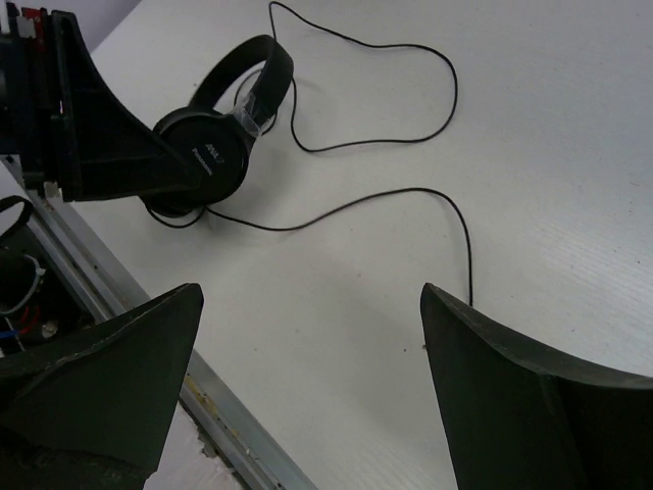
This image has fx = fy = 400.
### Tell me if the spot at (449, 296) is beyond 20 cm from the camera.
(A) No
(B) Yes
A

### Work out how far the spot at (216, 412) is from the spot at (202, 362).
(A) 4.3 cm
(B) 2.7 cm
A

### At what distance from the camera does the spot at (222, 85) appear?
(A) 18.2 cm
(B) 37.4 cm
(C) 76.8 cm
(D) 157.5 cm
B

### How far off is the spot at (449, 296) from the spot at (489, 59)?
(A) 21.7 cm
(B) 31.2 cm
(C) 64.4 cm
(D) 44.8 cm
B

